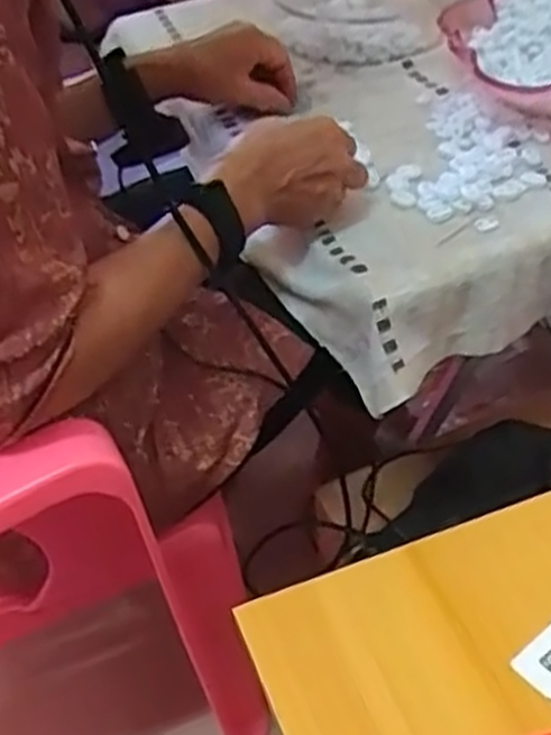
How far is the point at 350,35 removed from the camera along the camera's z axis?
2.834ft

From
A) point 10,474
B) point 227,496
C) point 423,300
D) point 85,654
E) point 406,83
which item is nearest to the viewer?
point 10,474

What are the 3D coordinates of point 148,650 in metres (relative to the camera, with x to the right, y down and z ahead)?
(-0.149, 0.333, 1.014)

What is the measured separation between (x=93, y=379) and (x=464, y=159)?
0.37 meters

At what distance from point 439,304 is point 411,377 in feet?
0.19

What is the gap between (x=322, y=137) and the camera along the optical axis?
63.8 centimetres

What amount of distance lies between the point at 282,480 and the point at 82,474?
0.62 m

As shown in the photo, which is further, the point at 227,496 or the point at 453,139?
the point at 227,496

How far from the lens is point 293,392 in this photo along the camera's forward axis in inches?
28.27

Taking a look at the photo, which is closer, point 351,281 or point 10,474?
point 10,474

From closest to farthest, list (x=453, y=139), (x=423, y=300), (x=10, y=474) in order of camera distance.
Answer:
(x=10, y=474) < (x=423, y=300) < (x=453, y=139)

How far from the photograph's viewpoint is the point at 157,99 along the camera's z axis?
0.80 m

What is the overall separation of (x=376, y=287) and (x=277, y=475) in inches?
21.51

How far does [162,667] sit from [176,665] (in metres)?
0.02

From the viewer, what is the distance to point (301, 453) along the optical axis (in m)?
1.15

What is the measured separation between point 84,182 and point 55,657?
1.938 feet

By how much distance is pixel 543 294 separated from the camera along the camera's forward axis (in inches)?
28.19

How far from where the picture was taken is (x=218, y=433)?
686 mm

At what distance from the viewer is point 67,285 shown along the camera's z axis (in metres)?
0.52

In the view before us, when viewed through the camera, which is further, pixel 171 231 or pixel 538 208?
pixel 538 208

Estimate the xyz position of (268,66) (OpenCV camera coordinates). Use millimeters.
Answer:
(-5, -259, 795)

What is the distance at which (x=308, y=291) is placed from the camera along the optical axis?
694mm

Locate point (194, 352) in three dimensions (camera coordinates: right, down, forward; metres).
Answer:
(-0.062, -0.010, 0.689)
